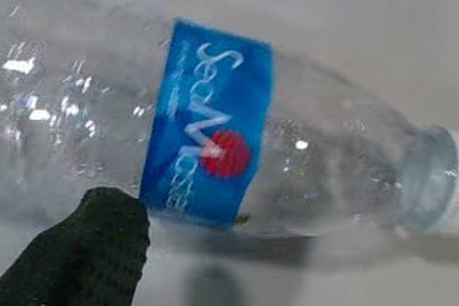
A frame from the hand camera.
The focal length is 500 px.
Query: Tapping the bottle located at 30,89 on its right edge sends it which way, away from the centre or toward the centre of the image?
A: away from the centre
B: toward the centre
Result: A
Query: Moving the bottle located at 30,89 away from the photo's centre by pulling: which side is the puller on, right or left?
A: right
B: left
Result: B
